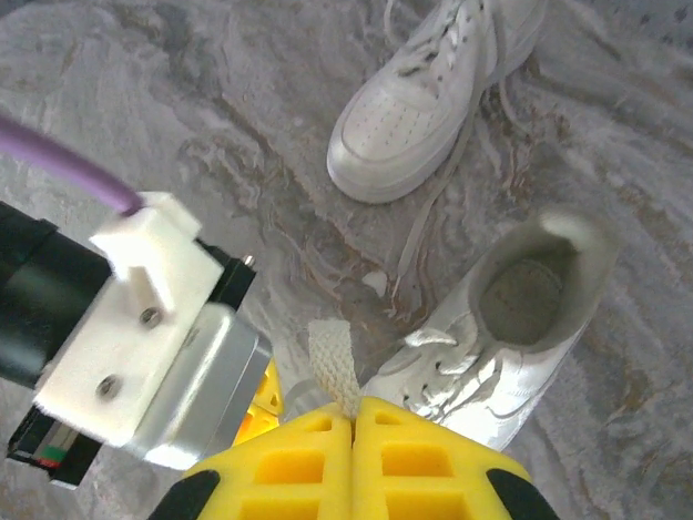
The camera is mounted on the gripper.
[request] Is the surface at [538, 425] farther from the camera than the surface at [258, 218]? Yes or no?
[reply] No
[request] The surface at [597, 406] is how far from the camera in mm? Roughly is fine. Just the number.
[reply] 300
[request] In this picture, how far from the camera is the surface at [315, 184] in mm? Roughly is fine. Just the number.
[reply] 382
[request] Distance from camera to the surface at [105, 144]: does it exceed 1000 mm? Yes or no?
[reply] No
[request] What distance separates the surface at [597, 406] from the surface at [634, 44] in mm? Roughly is fine. Just the number.
[reply] 385
[request] How far into the scene is the surface at [603, 43], counting from the camera in mm? Roughly is fine. Just the number.
[reply] 452
